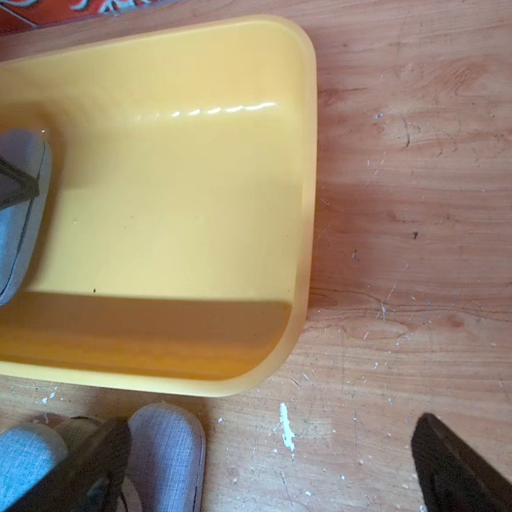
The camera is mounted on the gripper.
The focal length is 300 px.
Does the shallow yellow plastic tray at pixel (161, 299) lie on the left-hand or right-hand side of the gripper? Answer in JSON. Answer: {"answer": "left"}
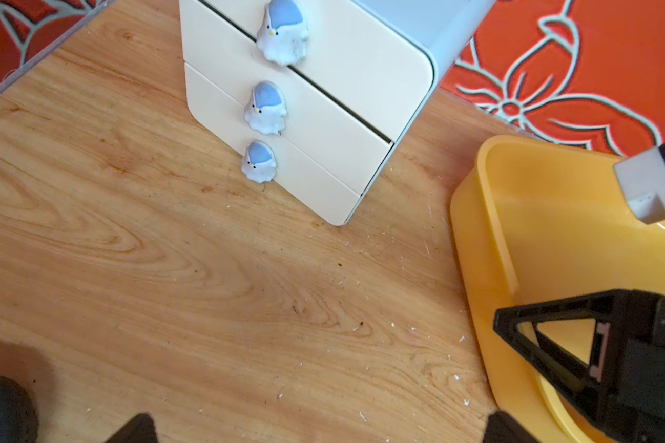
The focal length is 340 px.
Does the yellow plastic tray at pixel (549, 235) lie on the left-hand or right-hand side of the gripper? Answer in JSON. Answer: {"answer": "right"}
